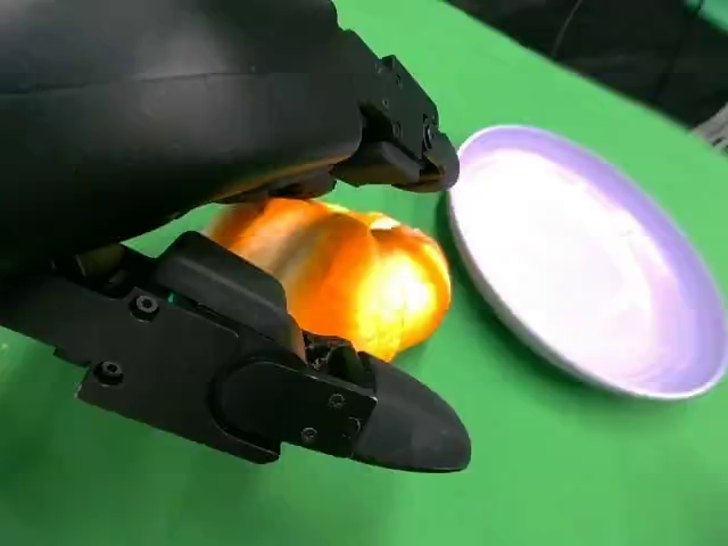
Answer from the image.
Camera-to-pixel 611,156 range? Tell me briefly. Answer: Looks like 16 inches.
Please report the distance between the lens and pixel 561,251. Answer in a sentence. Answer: I'd say 11 inches.
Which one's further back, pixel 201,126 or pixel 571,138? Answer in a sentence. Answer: Pixel 571,138 sits farther back.
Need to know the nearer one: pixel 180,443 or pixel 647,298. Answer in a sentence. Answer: It's pixel 180,443.
